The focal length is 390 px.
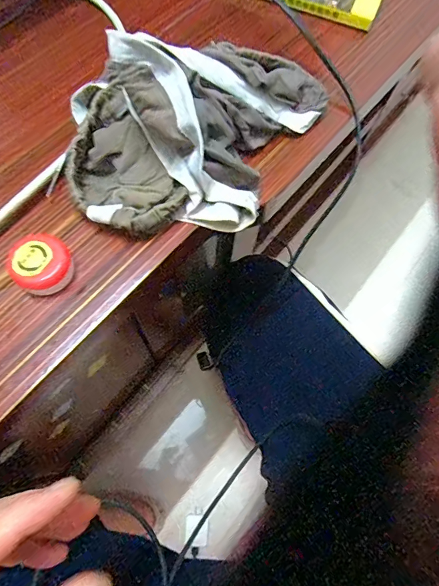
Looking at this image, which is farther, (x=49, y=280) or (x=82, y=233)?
(x=82, y=233)

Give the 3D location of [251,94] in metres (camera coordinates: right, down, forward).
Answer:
(0.025, -0.158, 0.309)

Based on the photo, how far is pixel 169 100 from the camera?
0.267 m

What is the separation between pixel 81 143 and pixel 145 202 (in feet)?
0.225

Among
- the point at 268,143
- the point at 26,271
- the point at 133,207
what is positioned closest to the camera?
the point at 26,271

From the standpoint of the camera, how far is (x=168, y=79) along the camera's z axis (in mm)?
262

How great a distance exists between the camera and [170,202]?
28.5cm

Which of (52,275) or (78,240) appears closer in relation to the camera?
(52,275)

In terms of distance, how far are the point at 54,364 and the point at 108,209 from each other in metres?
0.116

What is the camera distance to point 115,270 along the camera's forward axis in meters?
0.292

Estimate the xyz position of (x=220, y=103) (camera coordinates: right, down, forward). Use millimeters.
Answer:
(1, -139, 285)

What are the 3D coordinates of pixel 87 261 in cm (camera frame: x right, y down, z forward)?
(-9.9, -2.4, 29.0)

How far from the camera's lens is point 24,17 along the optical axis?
0.378 m

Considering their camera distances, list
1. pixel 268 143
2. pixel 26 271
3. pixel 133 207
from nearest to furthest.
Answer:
pixel 26 271 → pixel 133 207 → pixel 268 143

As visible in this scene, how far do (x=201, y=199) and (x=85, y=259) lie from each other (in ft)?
0.321

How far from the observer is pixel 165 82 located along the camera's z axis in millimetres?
263

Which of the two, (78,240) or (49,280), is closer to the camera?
(49,280)

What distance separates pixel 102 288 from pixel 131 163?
100mm

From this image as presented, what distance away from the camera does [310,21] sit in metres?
0.416

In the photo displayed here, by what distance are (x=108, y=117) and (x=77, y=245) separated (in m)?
0.107

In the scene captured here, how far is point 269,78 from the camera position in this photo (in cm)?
30.8

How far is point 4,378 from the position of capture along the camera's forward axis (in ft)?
0.839

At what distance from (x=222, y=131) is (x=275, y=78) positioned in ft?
0.225
